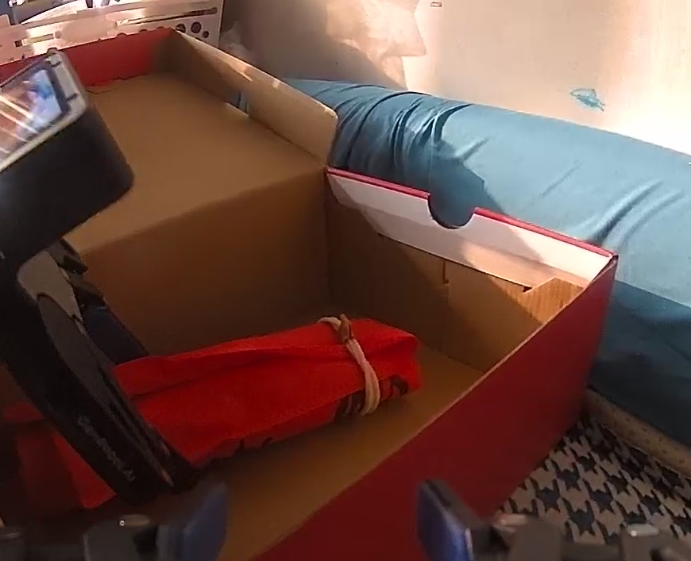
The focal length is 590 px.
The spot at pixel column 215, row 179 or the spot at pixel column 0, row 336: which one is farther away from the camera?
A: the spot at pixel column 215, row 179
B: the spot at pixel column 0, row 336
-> A
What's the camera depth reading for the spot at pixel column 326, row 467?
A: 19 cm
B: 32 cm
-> B
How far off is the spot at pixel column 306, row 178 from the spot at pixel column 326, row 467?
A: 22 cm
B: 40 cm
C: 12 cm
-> A
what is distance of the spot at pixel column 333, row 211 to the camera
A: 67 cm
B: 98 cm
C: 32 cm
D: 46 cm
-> D
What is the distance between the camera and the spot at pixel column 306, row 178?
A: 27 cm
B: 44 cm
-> B
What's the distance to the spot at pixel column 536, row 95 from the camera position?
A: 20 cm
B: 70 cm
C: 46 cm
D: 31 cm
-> C
